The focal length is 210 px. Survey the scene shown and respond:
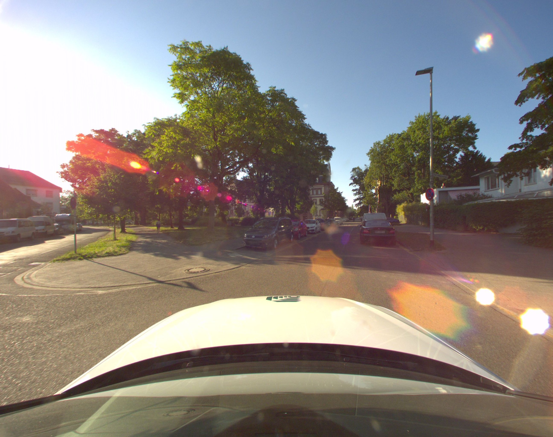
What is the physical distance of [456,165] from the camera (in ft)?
145

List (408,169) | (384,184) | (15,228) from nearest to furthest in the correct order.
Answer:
(15,228) → (408,169) → (384,184)

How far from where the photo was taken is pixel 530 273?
17.4 feet

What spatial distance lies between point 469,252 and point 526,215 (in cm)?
517

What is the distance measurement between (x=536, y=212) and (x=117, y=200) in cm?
2568

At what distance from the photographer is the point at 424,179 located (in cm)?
4532

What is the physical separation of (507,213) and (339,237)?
39.0 ft

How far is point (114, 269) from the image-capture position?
7.18 m

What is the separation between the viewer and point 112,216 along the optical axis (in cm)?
1788

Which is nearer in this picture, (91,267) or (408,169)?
(91,267)

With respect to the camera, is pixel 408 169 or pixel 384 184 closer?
pixel 408 169

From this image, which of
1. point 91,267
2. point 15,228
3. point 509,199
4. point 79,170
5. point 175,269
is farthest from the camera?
point 79,170

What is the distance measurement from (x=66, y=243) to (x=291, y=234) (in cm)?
1727

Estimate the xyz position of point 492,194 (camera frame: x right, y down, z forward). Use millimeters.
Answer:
(21867, -2307, 21295)

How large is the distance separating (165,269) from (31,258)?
8.74 m

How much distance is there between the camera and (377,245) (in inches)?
438

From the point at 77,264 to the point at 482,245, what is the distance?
17.8m

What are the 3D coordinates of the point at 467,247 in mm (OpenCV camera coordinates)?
(8692, 1390, 9621)

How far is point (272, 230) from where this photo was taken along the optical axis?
35.2 feet

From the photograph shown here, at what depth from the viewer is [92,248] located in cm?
1145

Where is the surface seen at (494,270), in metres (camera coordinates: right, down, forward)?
(5.96, 1.45, 5.76)

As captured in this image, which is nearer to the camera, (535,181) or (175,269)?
(175,269)

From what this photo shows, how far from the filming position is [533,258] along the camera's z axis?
696 centimetres
